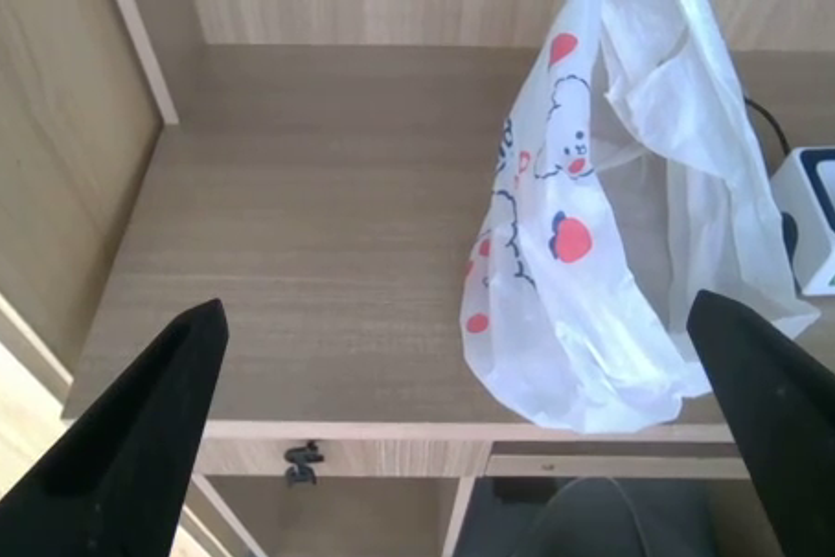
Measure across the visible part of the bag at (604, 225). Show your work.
Actual span ≈ 25.6 cm
Edges: (544, 48), (670, 419)
Span in the image = √((670 - 544)² + (419 - 48)²) = 392 px
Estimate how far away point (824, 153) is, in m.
0.500
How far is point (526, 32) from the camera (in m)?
0.679
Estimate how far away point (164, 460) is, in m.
0.098
